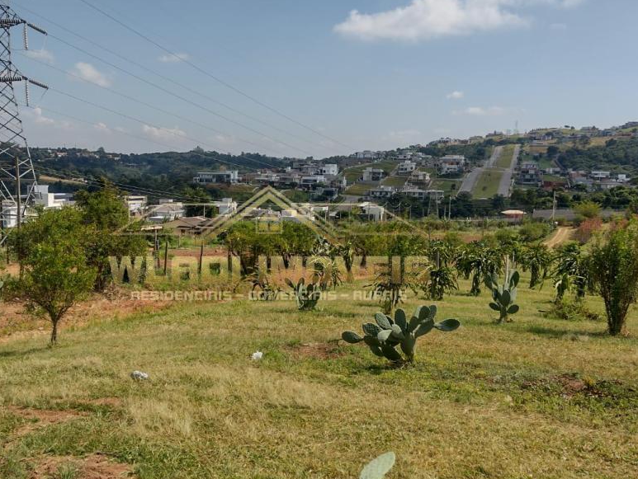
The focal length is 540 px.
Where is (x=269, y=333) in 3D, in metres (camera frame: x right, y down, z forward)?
(-1.11, 2.09, 12.00)

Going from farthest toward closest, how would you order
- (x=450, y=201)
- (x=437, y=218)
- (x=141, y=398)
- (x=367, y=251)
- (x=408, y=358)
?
(x=450, y=201)
(x=437, y=218)
(x=367, y=251)
(x=408, y=358)
(x=141, y=398)

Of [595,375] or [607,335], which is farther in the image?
[607,335]

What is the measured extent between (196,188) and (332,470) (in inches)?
2235

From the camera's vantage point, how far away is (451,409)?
23.0 ft

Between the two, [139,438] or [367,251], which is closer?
[139,438]

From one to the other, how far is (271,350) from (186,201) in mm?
40853

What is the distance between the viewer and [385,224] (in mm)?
34938

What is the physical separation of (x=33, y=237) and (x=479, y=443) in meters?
17.0

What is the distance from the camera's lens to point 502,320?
45.1 feet

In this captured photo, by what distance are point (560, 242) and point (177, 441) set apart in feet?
140

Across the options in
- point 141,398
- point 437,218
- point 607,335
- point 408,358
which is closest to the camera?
point 141,398

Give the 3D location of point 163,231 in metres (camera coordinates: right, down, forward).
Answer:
(-7.96, -0.41, 27.36)

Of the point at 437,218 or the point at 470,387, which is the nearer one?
the point at 470,387

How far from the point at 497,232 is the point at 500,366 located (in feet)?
128

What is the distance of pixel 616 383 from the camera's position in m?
7.60

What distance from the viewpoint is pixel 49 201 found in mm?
58421

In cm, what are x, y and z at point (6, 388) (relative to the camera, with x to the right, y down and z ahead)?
(-451, 215, 749)

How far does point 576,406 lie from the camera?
705 cm

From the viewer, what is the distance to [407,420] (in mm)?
6481

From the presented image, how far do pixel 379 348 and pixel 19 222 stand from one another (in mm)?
19201

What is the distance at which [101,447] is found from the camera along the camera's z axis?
543cm

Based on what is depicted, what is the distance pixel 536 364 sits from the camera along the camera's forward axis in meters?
8.93
